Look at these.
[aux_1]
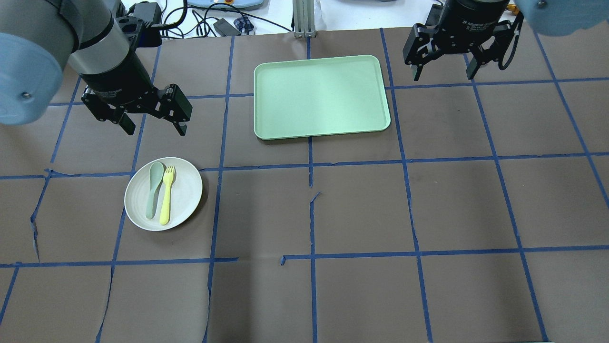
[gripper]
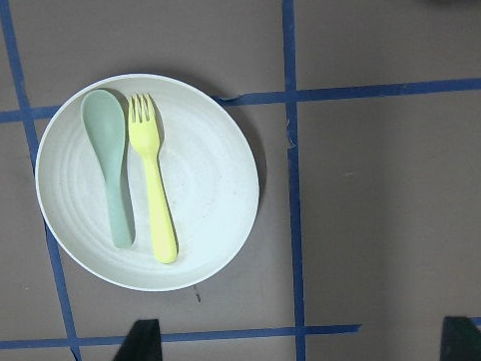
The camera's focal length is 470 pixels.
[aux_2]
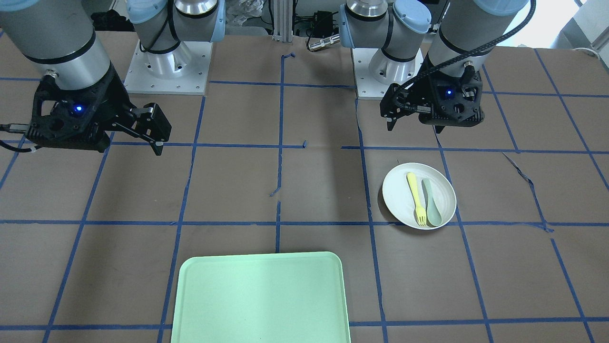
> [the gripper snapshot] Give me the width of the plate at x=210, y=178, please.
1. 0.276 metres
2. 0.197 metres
2
